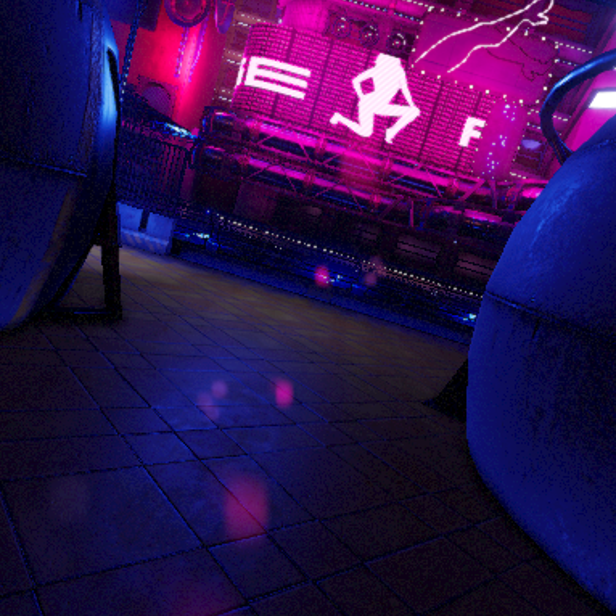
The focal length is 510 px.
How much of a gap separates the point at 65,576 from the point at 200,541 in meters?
0.74

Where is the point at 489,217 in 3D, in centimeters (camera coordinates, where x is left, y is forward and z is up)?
(-1044, 2985, 511)

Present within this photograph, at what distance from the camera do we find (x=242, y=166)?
3812 centimetres

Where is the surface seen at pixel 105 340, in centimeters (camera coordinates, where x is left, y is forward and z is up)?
(229, 579, -38)

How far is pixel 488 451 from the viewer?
4.68 meters

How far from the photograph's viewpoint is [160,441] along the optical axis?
388 cm

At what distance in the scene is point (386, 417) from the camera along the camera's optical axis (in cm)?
600

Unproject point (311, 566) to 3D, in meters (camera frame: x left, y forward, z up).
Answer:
(-0.02, 2.95, -1.52)

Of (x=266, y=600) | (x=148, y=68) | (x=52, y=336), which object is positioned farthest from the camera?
(x=148, y=68)

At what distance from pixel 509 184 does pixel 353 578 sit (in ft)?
117

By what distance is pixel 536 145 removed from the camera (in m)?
40.0

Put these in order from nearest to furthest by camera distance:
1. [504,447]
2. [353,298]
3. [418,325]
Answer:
[504,447], [418,325], [353,298]

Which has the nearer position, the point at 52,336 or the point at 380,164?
the point at 52,336

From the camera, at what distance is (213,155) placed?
38926 millimetres

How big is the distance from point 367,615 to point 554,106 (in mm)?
4981

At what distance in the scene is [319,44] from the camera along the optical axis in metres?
38.3

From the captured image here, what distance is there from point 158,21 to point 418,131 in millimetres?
26951

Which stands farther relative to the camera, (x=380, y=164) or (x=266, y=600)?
(x=380, y=164)

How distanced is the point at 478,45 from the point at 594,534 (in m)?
40.7

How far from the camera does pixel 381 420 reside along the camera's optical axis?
19.1 ft

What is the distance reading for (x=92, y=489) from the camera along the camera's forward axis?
306cm

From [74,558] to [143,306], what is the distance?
221 inches

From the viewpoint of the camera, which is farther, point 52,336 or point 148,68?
point 148,68
